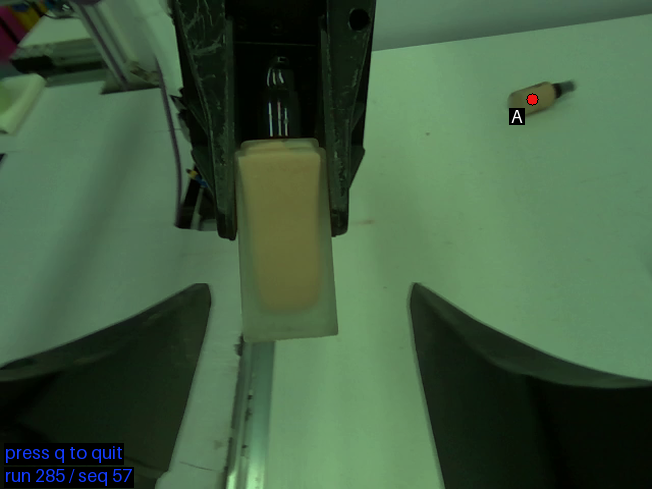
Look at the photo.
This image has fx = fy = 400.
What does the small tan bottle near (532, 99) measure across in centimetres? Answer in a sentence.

The width across the small tan bottle near (532, 99) works out to 3.9 centimeters.

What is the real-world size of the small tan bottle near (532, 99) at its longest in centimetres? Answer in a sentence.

Based on the photo, the length of the small tan bottle near (532, 99) is estimated at 10.2 centimeters.

